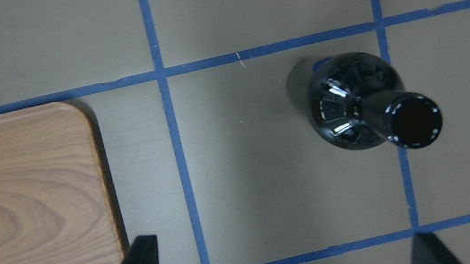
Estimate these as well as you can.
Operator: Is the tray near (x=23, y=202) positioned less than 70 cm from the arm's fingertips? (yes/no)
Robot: yes
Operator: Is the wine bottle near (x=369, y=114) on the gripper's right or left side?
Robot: right
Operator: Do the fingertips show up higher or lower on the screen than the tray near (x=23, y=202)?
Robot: lower
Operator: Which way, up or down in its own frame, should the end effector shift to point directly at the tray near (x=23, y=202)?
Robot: down
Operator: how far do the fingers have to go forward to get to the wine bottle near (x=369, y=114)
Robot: 8.7 cm
